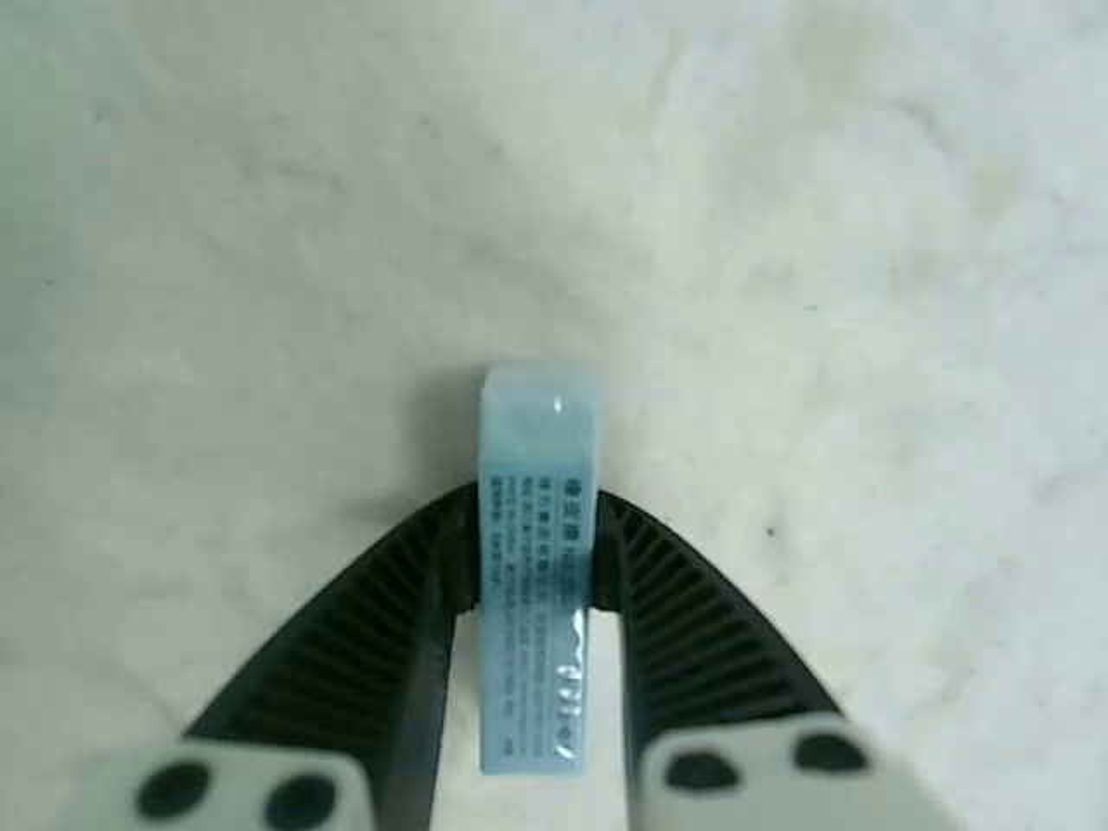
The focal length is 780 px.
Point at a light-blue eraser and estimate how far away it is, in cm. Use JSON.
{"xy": [539, 598], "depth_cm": 11.6}
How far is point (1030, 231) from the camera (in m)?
0.115
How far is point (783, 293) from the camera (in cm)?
11.7
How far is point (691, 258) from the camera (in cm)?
11.6
